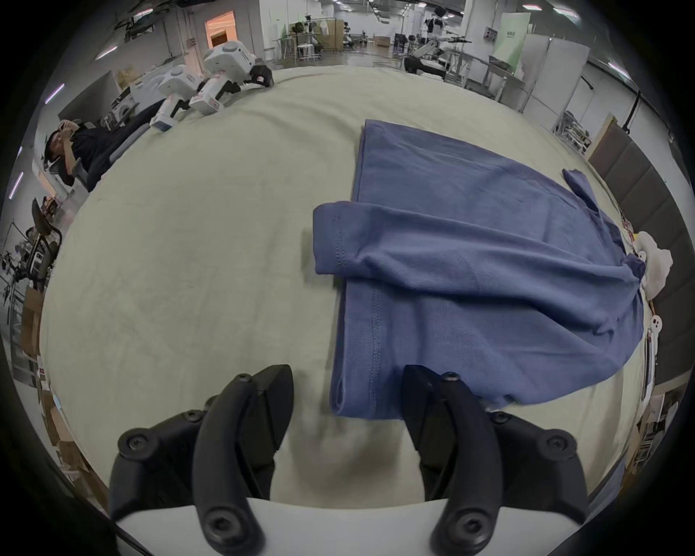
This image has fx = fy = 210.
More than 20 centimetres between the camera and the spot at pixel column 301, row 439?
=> nope
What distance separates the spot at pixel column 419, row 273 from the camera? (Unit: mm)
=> Roughly 142 millimetres.
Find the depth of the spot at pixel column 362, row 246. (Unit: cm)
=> 14.9 centimetres from the camera.
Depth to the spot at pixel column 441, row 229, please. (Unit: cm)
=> 16.2 centimetres from the camera.
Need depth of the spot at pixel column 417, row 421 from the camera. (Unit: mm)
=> That's 90 millimetres.
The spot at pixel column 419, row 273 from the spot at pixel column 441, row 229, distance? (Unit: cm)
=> Estimated: 5.2 centimetres.
